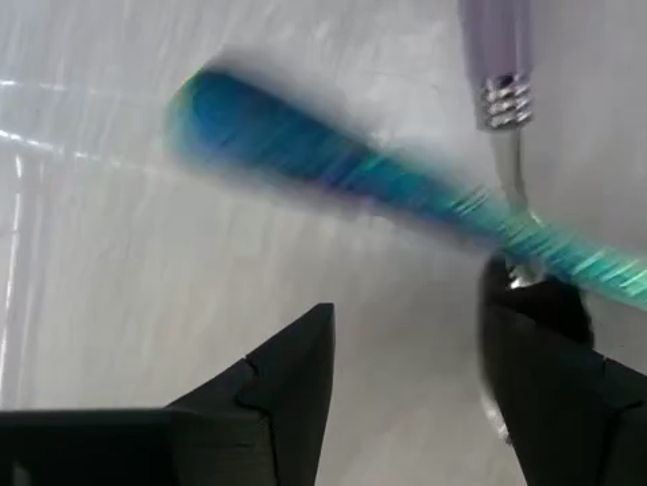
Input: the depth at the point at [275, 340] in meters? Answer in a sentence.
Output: The point at [275, 340] sits about 0.085 m away.
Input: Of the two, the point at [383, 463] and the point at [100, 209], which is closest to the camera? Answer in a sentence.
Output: The point at [383, 463] is nearer the lens.
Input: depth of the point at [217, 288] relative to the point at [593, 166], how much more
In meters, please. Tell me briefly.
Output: Estimated 0.042 m.
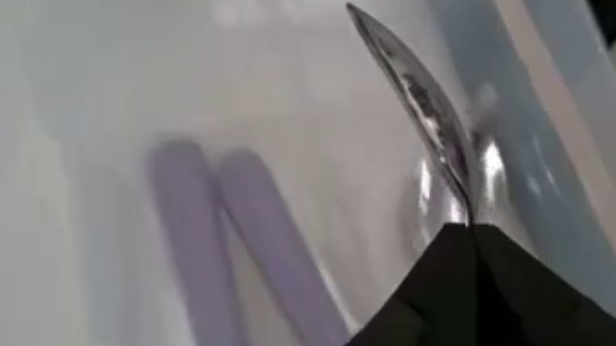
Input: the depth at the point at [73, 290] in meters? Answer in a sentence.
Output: The point at [73, 290] sits about 0.209 m away.
